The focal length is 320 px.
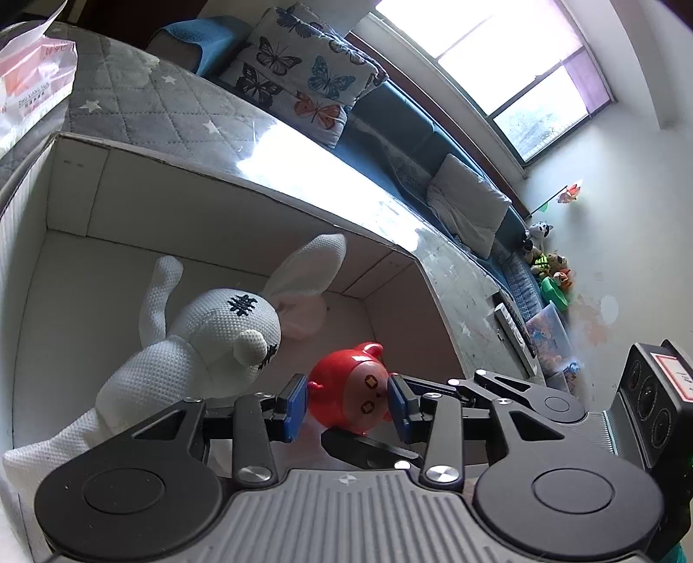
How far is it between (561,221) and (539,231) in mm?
243

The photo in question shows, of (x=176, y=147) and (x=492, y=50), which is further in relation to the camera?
(x=492, y=50)

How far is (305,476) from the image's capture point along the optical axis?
0.06m

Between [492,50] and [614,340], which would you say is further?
[492,50]

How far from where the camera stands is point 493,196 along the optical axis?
1.80 m

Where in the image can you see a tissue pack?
(35, 82)

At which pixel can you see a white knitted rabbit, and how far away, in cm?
(217, 342), 12.8 cm

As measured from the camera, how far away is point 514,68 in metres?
1.89

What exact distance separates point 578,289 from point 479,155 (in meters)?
1.21

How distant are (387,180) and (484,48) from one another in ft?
5.57

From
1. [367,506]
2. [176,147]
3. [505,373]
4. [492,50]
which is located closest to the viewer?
[367,506]

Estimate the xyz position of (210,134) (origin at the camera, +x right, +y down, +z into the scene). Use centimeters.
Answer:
(-14.4, -17.6, 27.7)

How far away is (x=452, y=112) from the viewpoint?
6.797ft

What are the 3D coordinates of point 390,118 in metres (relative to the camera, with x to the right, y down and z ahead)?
(0.222, -1.015, 1.536)

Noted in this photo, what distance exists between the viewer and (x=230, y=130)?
30.3 cm

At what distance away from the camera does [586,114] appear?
2035mm

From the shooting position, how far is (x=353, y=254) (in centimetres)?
24.1

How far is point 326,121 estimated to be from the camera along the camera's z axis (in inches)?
49.11

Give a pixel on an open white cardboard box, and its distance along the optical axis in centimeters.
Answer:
[195,208], 15.8 centimeters

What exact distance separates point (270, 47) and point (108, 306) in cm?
142.5
